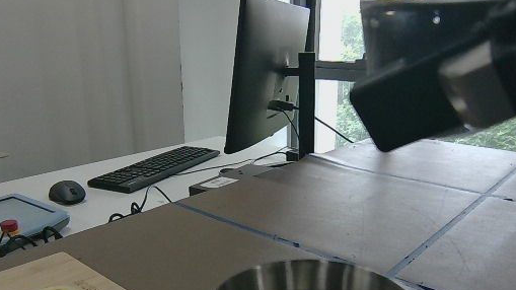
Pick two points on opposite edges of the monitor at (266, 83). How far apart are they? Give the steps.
Real size ≈ 30.7 cm
Edge pixels: (260, 140), (275, 0)
Size in the image = sqrt((275 - 260)^2 + (140 - 0)^2) = 141 px
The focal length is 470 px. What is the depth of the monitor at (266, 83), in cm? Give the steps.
Distance from the camera = focal length * real size / size in the image = 470 * 30.7 / 141 = 102.3 cm
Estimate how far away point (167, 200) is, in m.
1.121
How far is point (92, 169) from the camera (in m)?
1.367
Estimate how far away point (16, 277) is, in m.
0.520
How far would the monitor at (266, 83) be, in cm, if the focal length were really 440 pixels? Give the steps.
Distance from the camera = focal length * real size / size in the image = 440 * 30.7 / 141 = 95.8 cm
